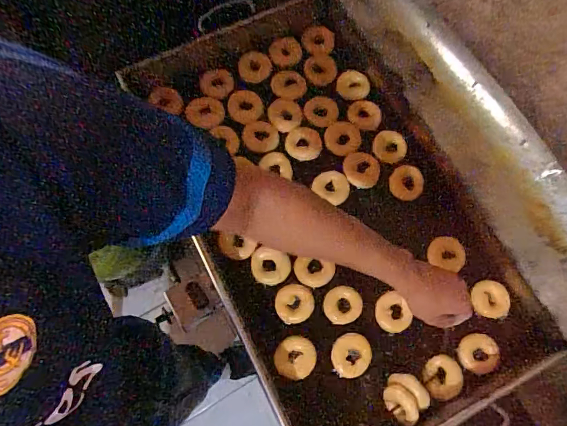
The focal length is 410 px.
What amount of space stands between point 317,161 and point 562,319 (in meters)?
0.53

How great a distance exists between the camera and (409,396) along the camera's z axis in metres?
0.66

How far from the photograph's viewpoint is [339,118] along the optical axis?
86.5 cm

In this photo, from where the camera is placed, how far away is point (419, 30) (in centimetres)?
76.5

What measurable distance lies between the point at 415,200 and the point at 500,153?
0.18 metres

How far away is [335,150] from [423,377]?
0.47 m

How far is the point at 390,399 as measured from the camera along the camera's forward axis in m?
0.67

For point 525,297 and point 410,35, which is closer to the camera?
point 525,297

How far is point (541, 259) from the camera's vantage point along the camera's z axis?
0.67 m

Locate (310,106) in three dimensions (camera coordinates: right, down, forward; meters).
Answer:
(0.061, -0.227, 0.874)

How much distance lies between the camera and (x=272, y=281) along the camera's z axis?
761 millimetres

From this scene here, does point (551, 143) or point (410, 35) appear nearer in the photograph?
point (551, 143)

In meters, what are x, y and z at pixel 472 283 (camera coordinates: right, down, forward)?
(0.357, 0.133, 0.738)

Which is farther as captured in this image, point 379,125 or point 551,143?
point 379,125

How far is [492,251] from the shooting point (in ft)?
2.35

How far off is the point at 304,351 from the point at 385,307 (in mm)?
167

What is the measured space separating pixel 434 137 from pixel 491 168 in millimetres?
125

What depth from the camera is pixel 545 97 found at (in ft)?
2.04

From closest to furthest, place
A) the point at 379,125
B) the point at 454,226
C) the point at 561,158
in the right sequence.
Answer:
the point at 561,158
the point at 454,226
the point at 379,125

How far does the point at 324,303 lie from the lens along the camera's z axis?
0.74m

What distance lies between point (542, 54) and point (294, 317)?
0.59 meters

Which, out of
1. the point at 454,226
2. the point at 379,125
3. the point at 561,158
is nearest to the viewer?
the point at 561,158

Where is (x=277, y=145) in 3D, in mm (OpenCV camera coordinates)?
(-8, -143, 869)
